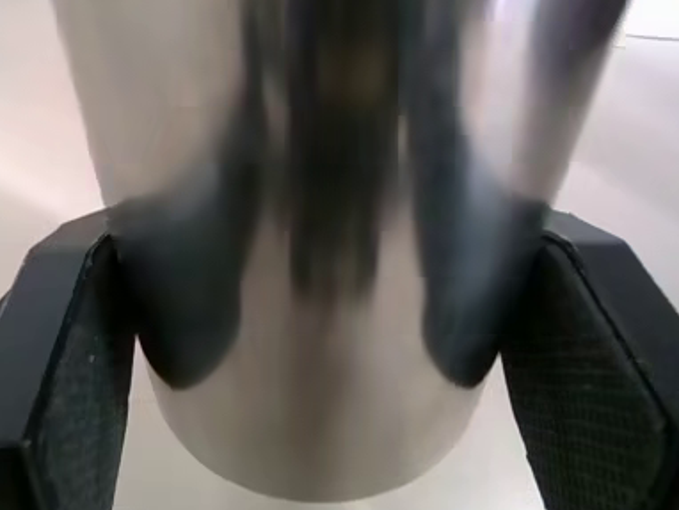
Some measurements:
Prompt: Which one is farther, camera-wise: point (516, 402) or point (617, 443)?
Response: Point (516, 402)

Prompt: Along the viewing direction, how far away is point (23, 363)?
Response: 60 mm

Prompt: What's the range from the camera to point (393, 274)?
Response: 66 mm

Prompt: distance point (553, 363) and point (23, 363)
Response: 52 mm

Prompt: How far does the camera sit from point (553, 363)?
Response: 77 mm

